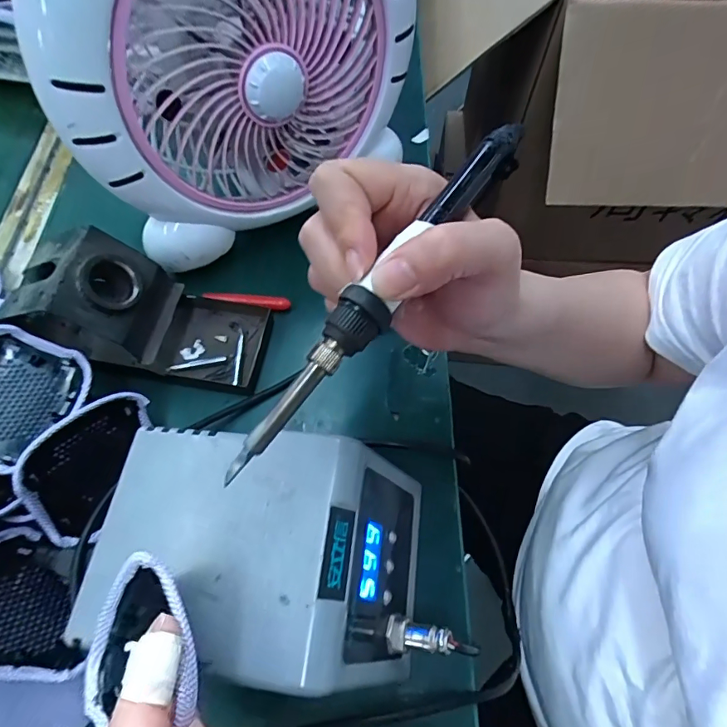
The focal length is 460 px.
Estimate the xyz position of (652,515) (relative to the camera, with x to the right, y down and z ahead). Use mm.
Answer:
(159, 84, 256)

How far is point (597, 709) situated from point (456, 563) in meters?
0.142

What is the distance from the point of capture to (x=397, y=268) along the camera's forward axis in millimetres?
179

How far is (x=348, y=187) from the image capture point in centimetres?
18.8

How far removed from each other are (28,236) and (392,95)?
1.108ft

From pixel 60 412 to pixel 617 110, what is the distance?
0.680m

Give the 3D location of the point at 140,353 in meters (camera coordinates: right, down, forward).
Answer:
(-0.153, -0.007, 0.319)

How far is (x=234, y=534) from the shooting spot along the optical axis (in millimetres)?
223

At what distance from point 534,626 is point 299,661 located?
0.246 metres

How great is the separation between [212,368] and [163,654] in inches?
9.23

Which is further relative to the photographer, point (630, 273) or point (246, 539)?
point (630, 273)

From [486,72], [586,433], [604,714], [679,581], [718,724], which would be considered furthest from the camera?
[486,72]

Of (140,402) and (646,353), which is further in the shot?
(646,353)

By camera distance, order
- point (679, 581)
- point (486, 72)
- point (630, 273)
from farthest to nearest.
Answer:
1. point (486, 72)
2. point (630, 273)
3. point (679, 581)

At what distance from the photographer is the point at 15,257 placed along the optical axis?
40.3 centimetres

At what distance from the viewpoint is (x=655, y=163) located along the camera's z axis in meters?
0.690

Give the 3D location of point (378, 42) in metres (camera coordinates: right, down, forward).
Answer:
(0.011, -0.229, 0.331)

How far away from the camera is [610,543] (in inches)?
13.14

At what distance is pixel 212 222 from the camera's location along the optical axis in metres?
0.364

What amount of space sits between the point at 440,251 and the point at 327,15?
0.699 ft

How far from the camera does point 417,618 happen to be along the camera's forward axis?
11.50 inches

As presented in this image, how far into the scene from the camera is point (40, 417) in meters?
0.286

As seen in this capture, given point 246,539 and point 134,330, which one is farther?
point 134,330
